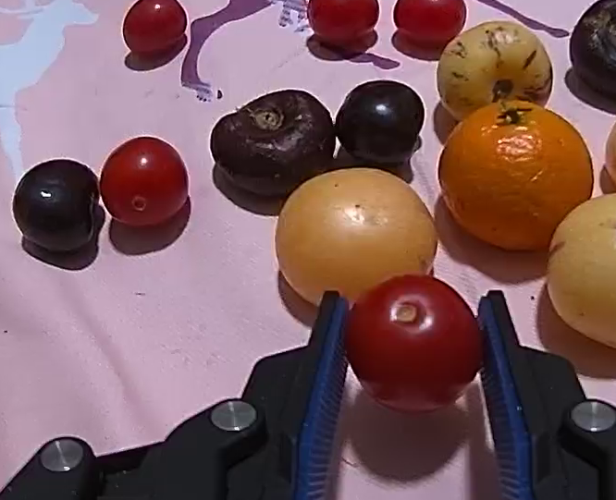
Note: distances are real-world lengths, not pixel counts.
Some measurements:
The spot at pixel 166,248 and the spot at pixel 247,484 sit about 12 cm from each other.
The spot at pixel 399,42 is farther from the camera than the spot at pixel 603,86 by 4 cm.
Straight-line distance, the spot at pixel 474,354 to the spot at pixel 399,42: 17 cm.
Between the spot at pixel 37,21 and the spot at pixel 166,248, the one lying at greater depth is the spot at pixel 37,21.
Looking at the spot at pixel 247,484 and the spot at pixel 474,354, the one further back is the spot at pixel 474,354.
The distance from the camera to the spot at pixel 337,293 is 12 cm.
